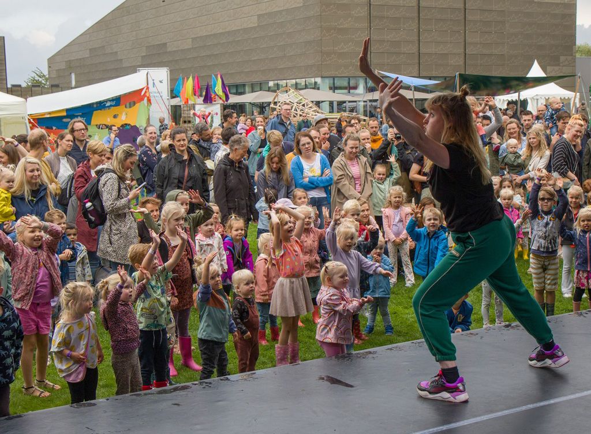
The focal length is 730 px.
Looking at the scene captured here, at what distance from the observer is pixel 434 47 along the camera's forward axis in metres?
43.9

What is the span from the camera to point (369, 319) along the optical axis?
7.94 meters

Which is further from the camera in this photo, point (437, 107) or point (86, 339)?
point (86, 339)

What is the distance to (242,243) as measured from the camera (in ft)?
26.2

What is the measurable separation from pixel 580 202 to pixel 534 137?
8.07 ft

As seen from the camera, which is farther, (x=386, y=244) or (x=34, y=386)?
(x=386, y=244)

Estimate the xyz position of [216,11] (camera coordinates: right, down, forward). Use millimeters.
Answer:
(-5281, -13753, 48625)

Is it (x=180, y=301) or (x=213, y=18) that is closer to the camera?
(x=180, y=301)

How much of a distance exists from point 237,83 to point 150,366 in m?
42.9

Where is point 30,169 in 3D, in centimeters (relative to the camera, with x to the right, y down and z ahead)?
(-280, -50, 767)

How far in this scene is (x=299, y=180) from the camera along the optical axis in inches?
372

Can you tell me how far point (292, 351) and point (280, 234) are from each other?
3.61ft

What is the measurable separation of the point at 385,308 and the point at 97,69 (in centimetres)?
5686

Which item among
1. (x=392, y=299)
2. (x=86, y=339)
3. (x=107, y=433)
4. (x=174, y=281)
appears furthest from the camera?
(x=392, y=299)

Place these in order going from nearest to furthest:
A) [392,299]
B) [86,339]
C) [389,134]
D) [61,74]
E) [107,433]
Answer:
[107,433] → [86,339] → [392,299] → [389,134] → [61,74]

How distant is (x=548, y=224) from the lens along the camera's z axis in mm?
7906

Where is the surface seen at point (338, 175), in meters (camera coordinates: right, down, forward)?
(0.58, -0.56, 9.85)

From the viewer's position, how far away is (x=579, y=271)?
25.3ft

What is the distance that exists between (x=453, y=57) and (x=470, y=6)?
126 inches

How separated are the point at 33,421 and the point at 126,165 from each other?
3.88 meters

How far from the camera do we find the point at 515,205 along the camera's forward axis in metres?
10.4

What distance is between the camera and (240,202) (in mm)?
9312

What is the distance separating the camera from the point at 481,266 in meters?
4.03
